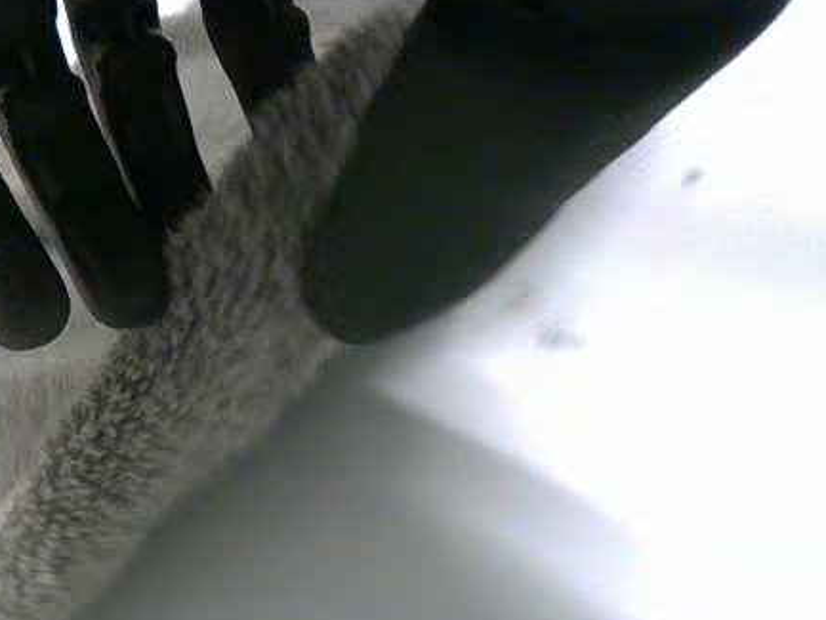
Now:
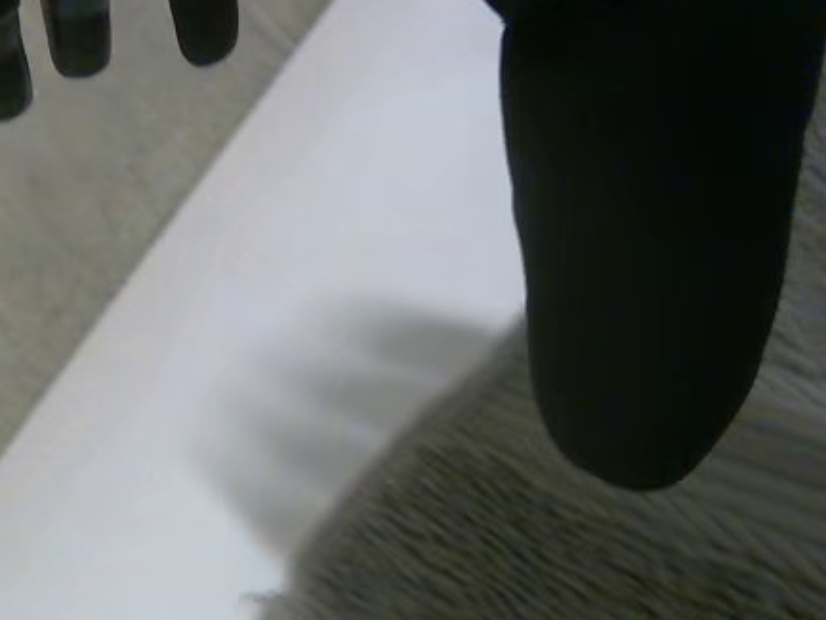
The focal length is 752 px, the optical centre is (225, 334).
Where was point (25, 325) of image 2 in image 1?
out of view
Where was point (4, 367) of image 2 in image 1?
out of view
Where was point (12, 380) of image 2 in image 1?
out of view
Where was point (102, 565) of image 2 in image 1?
out of view
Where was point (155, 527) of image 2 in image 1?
out of view
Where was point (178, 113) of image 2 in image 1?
out of view
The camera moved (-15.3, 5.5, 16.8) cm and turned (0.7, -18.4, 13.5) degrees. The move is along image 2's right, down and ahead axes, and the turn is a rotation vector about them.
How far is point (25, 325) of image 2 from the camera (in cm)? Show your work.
Match in image 1: out of view, so can't triangulate
Depth ≈ 55.3 cm
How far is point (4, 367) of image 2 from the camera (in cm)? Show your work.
Match in image 1: out of view, so can't triangulate
Depth ≈ 55.3 cm
